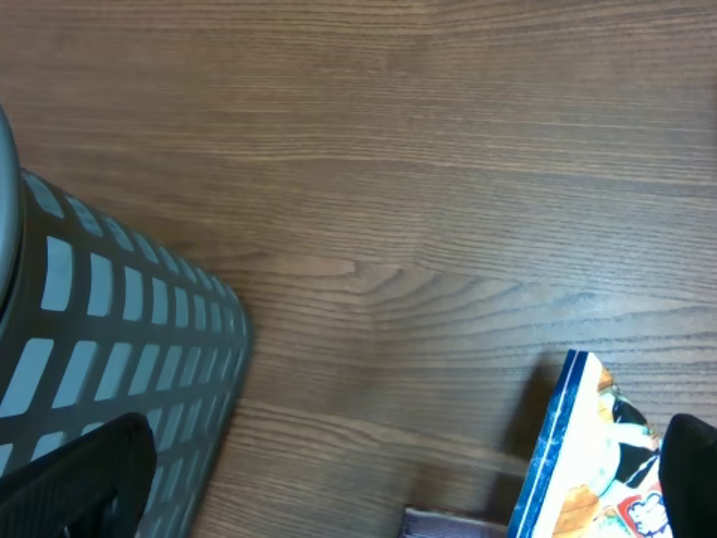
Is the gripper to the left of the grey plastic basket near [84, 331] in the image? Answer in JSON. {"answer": false}
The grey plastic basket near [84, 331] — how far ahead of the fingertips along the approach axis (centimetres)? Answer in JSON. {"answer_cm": 8.5}
